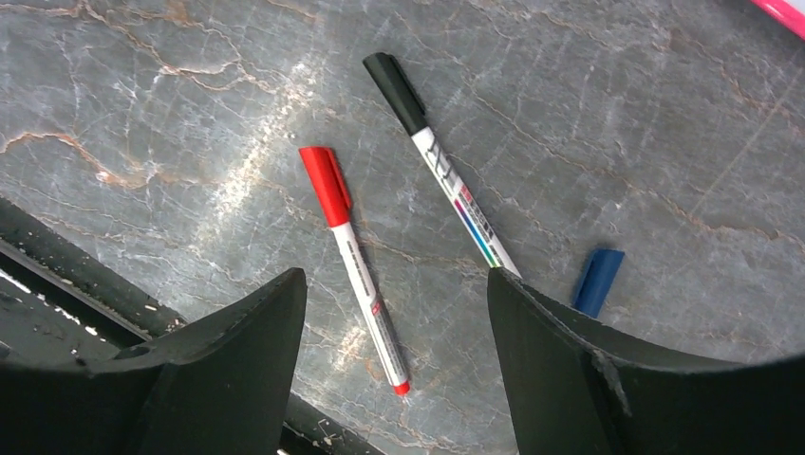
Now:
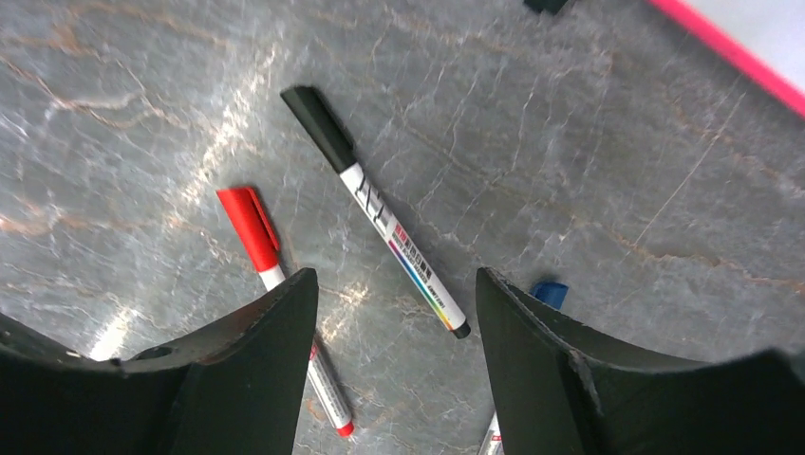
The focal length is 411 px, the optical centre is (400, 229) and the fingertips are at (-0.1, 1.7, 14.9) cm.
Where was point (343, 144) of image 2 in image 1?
[416, 108]
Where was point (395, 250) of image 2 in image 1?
[460, 209]
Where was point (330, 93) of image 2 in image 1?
[406, 63]
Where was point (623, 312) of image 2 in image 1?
[677, 283]
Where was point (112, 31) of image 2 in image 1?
[217, 6]
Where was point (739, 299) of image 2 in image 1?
[798, 274]
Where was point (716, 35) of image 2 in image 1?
[776, 10]
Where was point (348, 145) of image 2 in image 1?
[421, 110]
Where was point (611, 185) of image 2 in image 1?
[668, 155]
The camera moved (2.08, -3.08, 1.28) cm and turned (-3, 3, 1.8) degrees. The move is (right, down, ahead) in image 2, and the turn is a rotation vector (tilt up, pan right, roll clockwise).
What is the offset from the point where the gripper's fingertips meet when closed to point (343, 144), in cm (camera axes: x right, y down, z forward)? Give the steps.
Match in image 1: (416, 108)
Lens distortion: small
Without the rotation = (416, 108) rotated by (3, -3, -1.8) degrees = (390, 84)
Shift in y = 84 - 144 = -60 px
Pixels from centre = 84 - 229 = -145 px
Depth = (focal length * move down - pixels from centre * move ahead) / shift = (411 * (-3.08) - (-145) * 1.28) / (-60) = (-1265.88 - (-185.6)) / (-60) = -1080.28 / (-60) = 18.0 cm
Right of the camera = (x - centre x) * depth / focal length = (343 - 400) * 18.0 / 411 = -2.5 cm
Down from the camera = (y - centre y) * depth / focal length = (144 - 229) * 18.0 / 411 = -3.7 cm
From the fingertips = (right, down, depth) - fingertips = (-2.5, -3.7, 18.0) - (-0.1, 1.7, 14.9) = (-2.4, -5.4, 3.1) cm
Is that point where the fingertips would close? no
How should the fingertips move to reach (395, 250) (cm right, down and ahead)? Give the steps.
Match in image 1: (460, 209)
Lens distortion: small
Without the rotation = (460, 209) rotated by (3, -3, -1.8) degrees = (437, 186)
Shift in y = 186 - 250 = -64 px
Pixels from centre = 186 - 229 = -43 px
Depth = (focal length * move down - pixels from centre * move ahead) / shift = (411 * (-3.08) - (-43) * 1.28) / (-64) = (-1265.88 - (-55.04)) / (-64) = -1210.84 / (-64) = 18.9 cm
Right of the camera = (x - centre x) * depth / focal length = (395 - 400) * 18.9 / 411 = -0.2 cm
Down from the camera = (y - centre y) * depth / focal length = (250 - 229) * 18.9 / 411 = 1.0 cm
From the fingertips = (right, down, depth) - fingertips = (-0.2, 1.0, 18.9) - (-0.1, 1.7, 14.9) = (-0.1, -0.7, 4.0) cm
Is that point where the fingertips would close? no
